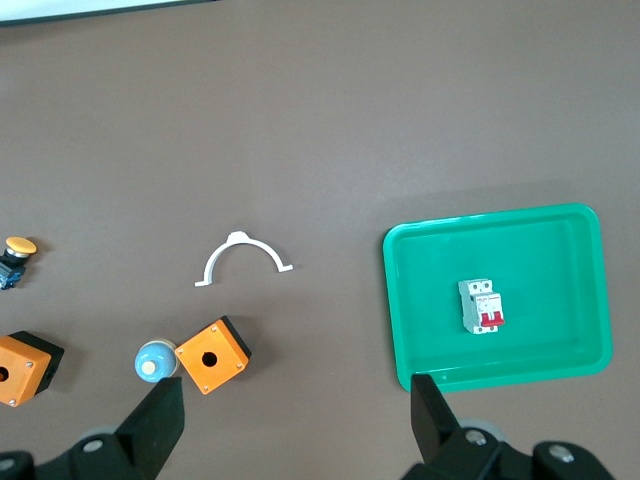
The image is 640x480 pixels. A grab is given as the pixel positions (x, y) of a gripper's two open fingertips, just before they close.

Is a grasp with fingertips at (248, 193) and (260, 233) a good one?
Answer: No

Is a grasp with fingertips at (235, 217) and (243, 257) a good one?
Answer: Yes

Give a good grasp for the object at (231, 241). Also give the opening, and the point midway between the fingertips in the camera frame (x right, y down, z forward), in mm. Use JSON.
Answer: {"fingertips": [[234, 225], [239, 250]], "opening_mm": 38, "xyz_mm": [-133, -6, 604]}

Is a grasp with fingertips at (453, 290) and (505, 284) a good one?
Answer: Yes

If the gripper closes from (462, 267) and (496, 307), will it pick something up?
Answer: No

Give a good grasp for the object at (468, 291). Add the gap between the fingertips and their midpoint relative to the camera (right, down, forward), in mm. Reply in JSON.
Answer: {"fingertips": [[455, 322], [509, 301]], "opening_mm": 86, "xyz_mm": [238, 105, 571]}

